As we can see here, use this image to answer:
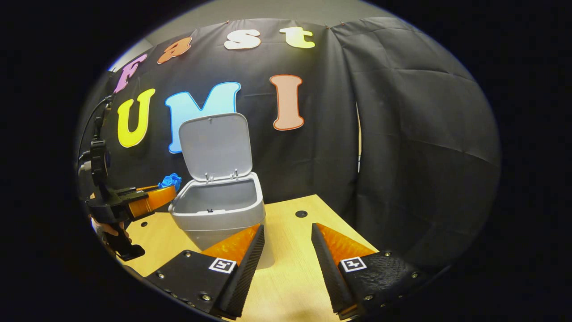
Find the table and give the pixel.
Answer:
(290, 277)

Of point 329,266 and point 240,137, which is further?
point 240,137

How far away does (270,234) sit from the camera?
49.6 centimetres

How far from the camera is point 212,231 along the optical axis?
8.79 inches

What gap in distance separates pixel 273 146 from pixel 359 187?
508 mm

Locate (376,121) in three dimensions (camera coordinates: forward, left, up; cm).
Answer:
(52.4, -40.5, 22.3)

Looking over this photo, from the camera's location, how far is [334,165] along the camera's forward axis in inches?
28.30

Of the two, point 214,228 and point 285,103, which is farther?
point 285,103

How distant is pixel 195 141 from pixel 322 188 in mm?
672

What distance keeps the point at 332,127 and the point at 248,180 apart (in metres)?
0.506

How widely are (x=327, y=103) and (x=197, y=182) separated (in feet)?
2.215

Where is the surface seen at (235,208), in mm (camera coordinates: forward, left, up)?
(440, 173, -166)

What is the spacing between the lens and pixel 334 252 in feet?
0.269

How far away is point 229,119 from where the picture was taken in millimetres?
324

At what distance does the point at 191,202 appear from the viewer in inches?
12.40

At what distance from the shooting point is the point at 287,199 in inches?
29.46

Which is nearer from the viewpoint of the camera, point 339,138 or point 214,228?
point 214,228

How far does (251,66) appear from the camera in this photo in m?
0.486
